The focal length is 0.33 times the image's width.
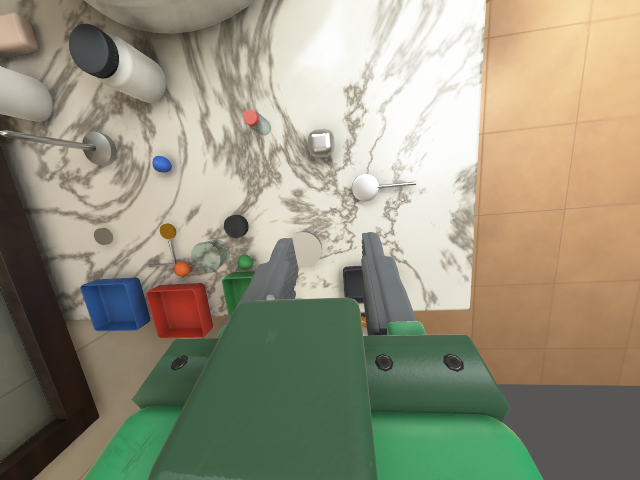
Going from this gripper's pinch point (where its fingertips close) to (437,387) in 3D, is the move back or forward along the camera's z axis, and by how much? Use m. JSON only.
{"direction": "back", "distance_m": 0.103}

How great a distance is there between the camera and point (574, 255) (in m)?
1.18

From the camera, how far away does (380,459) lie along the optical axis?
0.146ft

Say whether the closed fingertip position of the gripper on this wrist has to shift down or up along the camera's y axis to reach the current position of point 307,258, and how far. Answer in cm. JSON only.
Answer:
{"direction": "down", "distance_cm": 2.7}

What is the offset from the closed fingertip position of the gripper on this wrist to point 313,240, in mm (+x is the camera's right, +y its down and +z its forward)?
(-18, -8, 271)

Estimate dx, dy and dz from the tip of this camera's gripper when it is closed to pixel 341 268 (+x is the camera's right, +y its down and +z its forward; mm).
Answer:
(36, 47, 288)

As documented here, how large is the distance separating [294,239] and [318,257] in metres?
0.06

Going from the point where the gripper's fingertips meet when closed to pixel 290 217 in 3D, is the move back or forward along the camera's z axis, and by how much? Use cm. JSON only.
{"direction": "forward", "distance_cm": 27.6}

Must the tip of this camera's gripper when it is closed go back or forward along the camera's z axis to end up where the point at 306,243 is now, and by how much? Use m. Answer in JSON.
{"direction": "forward", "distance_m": 0.274}

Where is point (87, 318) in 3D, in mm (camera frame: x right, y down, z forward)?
(-554, 187, 541)

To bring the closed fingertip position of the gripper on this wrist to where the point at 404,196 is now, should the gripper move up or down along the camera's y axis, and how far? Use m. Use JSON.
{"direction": "up", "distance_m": 0.086}

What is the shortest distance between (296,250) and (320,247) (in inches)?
1.85

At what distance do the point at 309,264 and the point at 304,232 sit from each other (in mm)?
64

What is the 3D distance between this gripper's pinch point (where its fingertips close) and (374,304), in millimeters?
69

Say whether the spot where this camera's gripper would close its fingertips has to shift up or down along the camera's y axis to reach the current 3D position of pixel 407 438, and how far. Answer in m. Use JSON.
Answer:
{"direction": "down", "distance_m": 0.032}

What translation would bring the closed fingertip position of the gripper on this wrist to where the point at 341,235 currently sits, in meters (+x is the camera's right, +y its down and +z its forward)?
(0.035, -0.017, 0.273)

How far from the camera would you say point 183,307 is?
1.645 feet

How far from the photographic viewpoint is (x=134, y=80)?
350 mm

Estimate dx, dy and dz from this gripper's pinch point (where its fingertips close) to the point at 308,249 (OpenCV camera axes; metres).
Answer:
(-0.028, 0.009, 0.276)

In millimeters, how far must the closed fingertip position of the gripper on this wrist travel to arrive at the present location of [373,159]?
294
